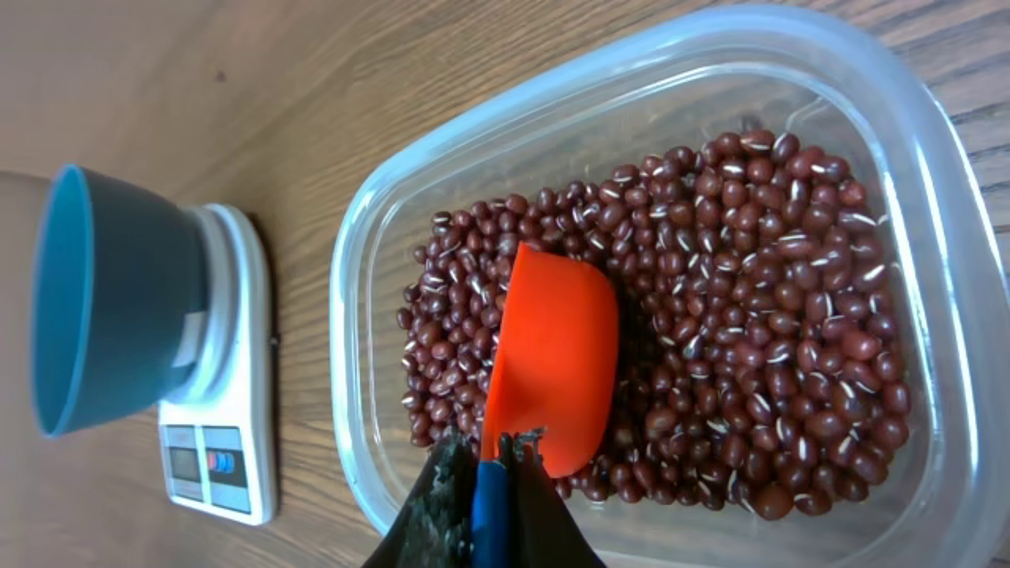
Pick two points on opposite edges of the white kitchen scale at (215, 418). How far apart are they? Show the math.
True size: about 21.1 cm
Opposite edges: (211, 205), (219, 514)
Apparent size = sqrt((219 - 211)^2 + (514 - 205)^2) = 309 px
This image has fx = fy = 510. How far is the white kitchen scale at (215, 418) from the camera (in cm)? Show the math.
Depth = focal length * true size / apparent size = 510 * 21.1 / 309 = 34.8 cm
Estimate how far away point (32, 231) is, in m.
0.88
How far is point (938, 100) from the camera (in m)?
0.13
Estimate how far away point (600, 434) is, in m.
0.13
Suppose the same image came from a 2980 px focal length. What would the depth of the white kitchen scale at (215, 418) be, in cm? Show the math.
Depth = focal length * true size / apparent size = 2980 * 21.1 / 309 = 203.5 cm
